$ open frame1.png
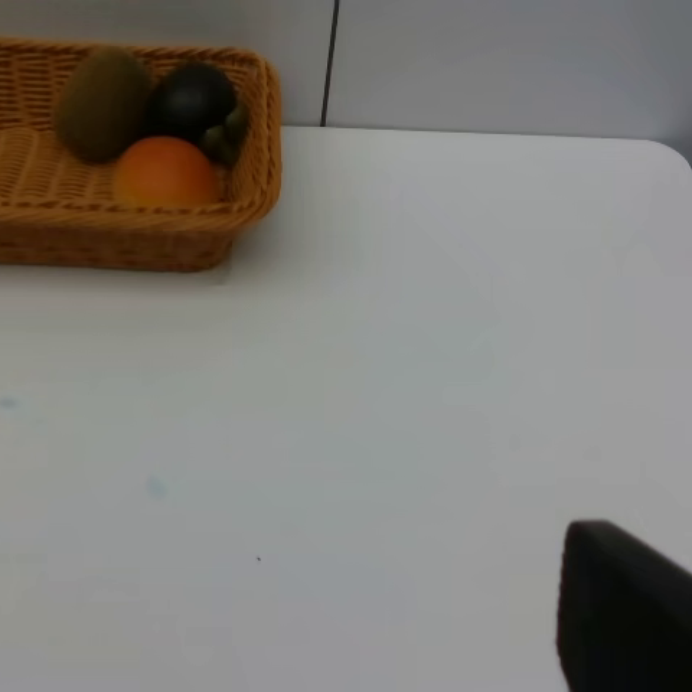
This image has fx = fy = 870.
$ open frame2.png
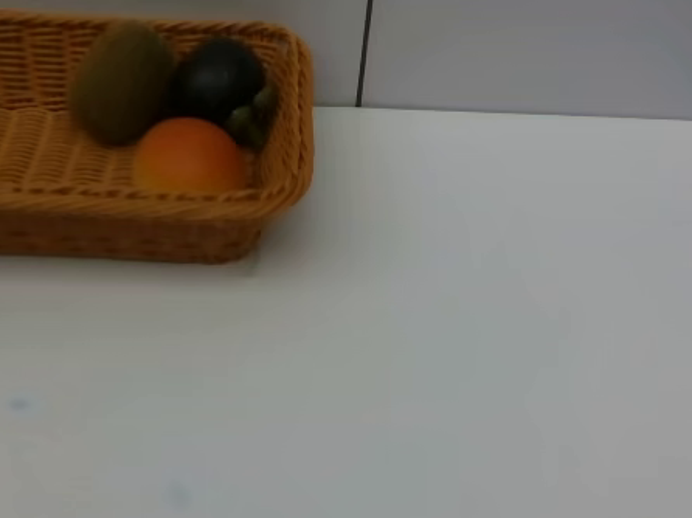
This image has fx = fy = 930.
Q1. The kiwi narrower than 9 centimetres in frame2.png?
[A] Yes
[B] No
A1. A

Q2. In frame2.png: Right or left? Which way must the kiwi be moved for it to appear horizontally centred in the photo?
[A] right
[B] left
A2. A

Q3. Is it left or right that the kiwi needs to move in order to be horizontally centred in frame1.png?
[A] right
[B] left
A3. A

